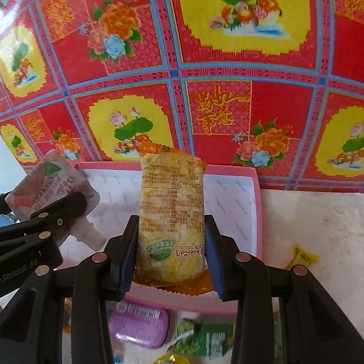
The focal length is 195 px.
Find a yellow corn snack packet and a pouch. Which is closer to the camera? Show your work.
Yellow corn snack packet: pixel (171, 211), depth ≈ 10.8 cm
Pouch: pixel (52, 186), depth ≈ 15.0 cm
Comparison: 10.8 < 15.0
Closer: yellow corn snack packet
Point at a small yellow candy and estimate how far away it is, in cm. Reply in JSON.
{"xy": [302, 256], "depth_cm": 15.3}
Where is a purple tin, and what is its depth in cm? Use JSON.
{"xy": [140, 322], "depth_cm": 13.7}
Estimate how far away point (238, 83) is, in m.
0.16
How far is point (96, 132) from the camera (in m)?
0.25
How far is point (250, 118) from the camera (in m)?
0.19
